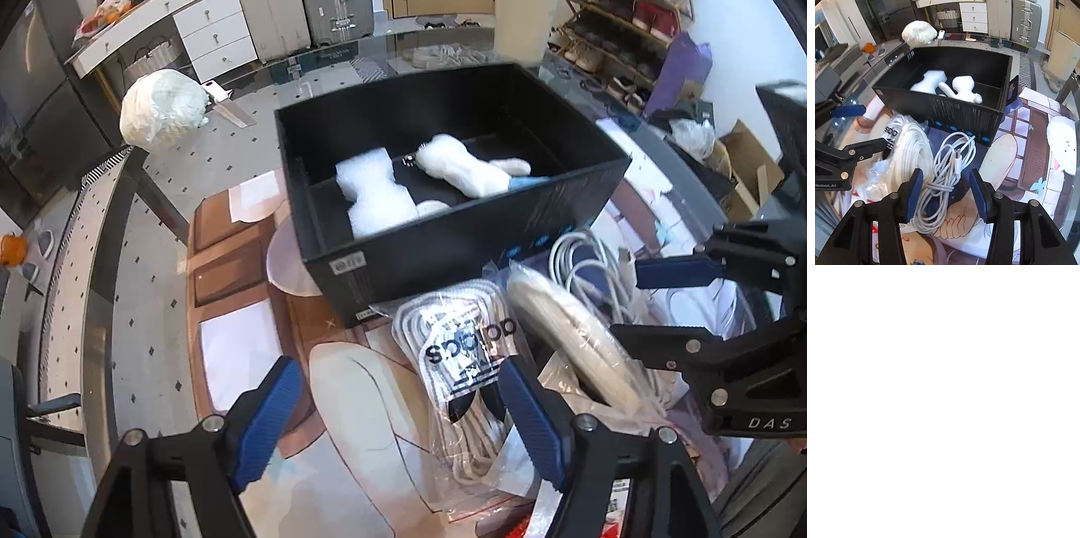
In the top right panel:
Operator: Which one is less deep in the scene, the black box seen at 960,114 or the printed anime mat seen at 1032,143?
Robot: It looks like the black box is nearer.
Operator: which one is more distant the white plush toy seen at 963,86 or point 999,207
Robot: The white plush toy seen at 963,86 is further.
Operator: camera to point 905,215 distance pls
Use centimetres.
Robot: Maybe 6 centimetres.
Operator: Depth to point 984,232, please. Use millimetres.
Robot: Roughly 108 millimetres from the viewpoint.
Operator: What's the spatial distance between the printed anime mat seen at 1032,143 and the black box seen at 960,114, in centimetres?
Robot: Roughly 12 centimetres.
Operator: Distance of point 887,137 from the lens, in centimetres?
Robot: It's about 16 centimetres away.
